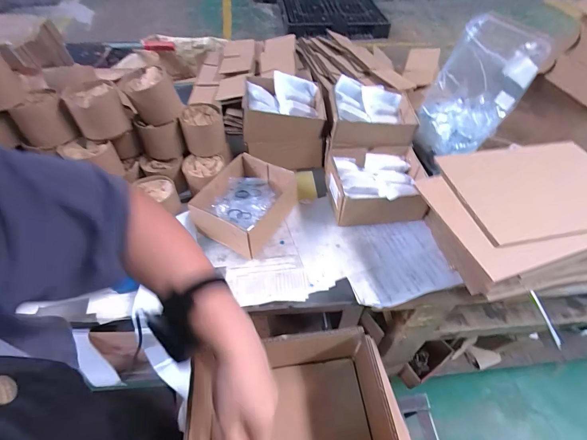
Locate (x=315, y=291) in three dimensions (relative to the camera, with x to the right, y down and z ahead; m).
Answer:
(0.042, 0.135, 0.591)

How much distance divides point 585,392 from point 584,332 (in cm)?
24.2

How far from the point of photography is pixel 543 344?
3.329 feet

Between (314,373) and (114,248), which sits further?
(314,373)

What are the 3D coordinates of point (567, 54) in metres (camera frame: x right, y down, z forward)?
(0.908, -0.549, 1.040)

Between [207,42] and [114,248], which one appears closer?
[114,248]

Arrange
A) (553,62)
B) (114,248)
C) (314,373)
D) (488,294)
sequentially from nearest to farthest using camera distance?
(114,248) < (314,373) < (488,294) < (553,62)

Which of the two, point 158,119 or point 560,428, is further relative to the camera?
point 560,428

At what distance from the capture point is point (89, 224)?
0.873 feet

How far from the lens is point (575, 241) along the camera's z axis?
0.50 m

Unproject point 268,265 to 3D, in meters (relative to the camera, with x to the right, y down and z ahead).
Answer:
(-0.050, 0.090, 0.623)

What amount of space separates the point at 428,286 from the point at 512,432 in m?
0.94

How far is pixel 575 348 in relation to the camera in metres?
1.10

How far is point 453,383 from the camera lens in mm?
1184

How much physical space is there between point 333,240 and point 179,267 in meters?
0.39

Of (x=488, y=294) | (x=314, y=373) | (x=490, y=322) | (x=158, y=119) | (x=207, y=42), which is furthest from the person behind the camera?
(x=207, y=42)

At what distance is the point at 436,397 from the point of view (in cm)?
117.5

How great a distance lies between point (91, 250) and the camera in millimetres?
280

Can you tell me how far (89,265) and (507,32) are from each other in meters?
0.98

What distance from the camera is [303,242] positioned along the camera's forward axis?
0.65 metres

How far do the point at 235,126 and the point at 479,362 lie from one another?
1063 millimetres

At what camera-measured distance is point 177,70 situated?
1.53 meters

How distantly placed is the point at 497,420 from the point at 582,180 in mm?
969
